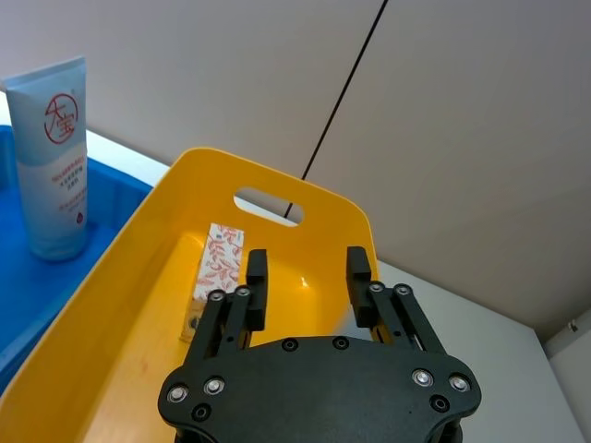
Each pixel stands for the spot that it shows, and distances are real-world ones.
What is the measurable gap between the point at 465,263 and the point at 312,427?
1.665 ft

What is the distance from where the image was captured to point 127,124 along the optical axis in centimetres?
50.8

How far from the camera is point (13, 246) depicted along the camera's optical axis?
1.052 ft

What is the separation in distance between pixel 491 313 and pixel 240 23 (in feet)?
1.623

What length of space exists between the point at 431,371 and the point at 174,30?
0.466m

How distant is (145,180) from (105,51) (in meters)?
0.174

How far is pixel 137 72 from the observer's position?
18.43 inches

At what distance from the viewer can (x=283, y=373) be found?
0.106m

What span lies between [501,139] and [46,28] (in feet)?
1.924

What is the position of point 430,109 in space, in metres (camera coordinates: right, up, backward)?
(0.161, 0.133, -0.436)

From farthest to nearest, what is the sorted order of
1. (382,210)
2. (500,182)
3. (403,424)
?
(382,210) > (500,182) > (403,424)

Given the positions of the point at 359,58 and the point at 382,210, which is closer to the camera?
the point at 359,58

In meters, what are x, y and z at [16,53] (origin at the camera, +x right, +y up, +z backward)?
(-0.376, 0.222, -0.482)

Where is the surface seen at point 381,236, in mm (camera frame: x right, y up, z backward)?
(127, -26, -544)

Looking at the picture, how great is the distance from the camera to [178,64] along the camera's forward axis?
45.4cm

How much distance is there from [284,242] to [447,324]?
0.244 metres

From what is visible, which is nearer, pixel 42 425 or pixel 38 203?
pixel 42 425

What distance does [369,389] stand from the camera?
0.100 meters

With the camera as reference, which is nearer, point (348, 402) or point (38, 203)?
point (348, 402)

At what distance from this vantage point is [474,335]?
44.4cm

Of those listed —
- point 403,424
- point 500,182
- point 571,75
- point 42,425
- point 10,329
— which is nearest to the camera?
point 403,424

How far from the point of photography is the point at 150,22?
434 millimetres

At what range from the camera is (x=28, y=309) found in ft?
0.919
